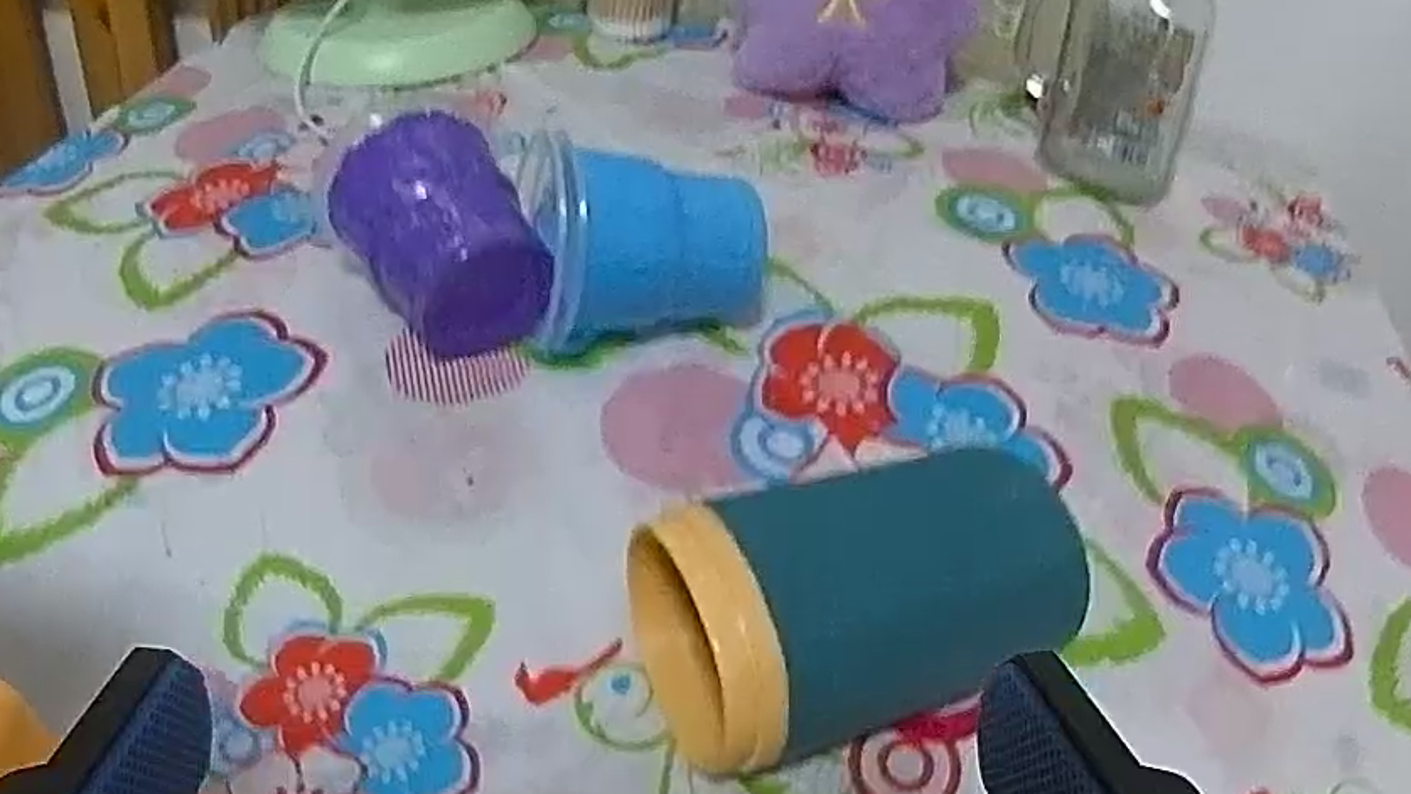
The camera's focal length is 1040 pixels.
Question: Edge to edge, how wide is the purple cup at 427,209 (centimeters)? No need to be exact. Answer in JSON.
Answer: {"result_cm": 6}

Question: Can you tell how far the purple cup at 427,209 is from the camera (centimeters)? No need to be exact. Answer in JSON.
Answer: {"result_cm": 35}

